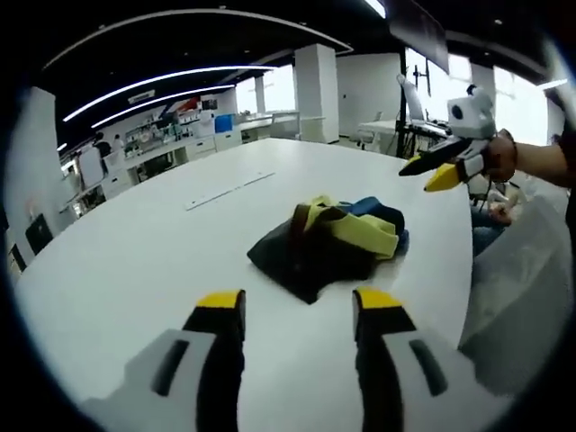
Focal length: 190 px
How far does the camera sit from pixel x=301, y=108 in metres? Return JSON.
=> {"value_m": 4.33}
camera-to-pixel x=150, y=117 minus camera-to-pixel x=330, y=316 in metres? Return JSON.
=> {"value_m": 4.06}
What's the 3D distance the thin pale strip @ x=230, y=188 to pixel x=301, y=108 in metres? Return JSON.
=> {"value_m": 4.61}
